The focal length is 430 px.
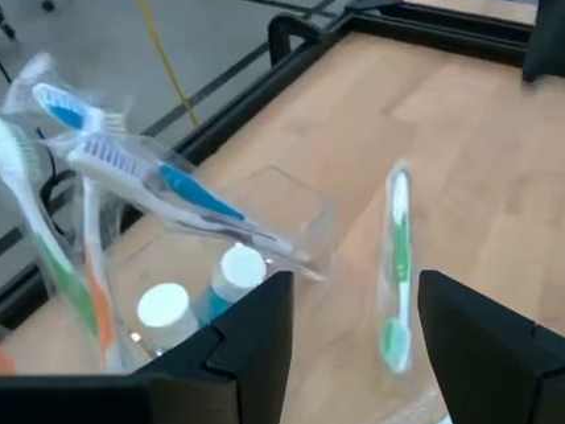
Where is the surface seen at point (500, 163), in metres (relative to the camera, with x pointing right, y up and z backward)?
(0.193, 0.043, -0.361)

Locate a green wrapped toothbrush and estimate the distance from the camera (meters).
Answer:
(395, 272), 0.299 meters

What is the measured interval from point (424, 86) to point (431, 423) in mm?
344

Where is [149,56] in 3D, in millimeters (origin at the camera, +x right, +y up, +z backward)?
(-697, 826, -2315)

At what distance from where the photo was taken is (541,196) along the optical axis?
13.05 inches

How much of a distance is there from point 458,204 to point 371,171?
79 millimetres

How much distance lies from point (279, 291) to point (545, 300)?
25.4cm

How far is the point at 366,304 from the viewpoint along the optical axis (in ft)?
0.935

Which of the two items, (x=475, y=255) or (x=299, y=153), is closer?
(x=475, y=255)

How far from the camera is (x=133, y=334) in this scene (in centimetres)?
20.7

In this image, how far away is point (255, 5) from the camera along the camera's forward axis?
263.2cm

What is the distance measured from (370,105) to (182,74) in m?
1.905

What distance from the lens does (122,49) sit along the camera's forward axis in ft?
7.871

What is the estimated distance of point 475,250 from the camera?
304 mm

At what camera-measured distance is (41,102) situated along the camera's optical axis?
171mm

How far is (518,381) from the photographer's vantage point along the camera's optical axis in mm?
61

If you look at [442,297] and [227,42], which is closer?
[442,297]
